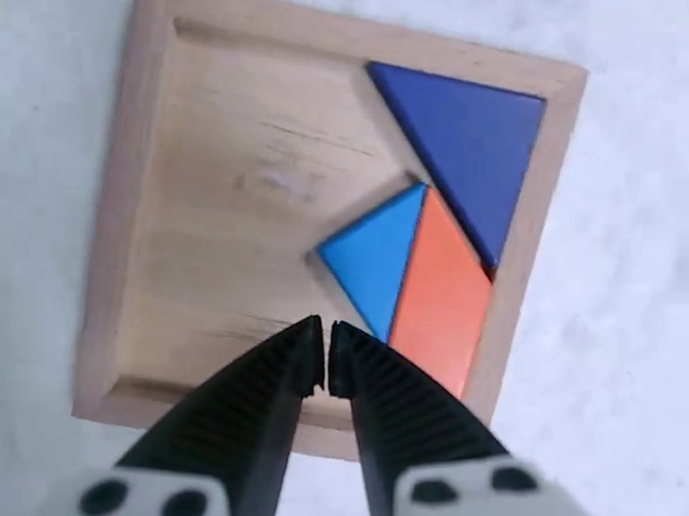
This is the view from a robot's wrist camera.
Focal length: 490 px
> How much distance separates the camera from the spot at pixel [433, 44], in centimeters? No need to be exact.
13 centimeters
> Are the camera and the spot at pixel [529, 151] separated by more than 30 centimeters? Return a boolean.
false
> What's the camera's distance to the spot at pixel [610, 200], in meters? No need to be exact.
0.14 meters
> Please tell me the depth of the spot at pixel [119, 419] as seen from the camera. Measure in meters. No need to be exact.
0.15 meters
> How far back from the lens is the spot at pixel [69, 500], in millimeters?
71 millimeters
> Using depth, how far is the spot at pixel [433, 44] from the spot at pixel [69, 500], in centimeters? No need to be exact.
12 centimeters
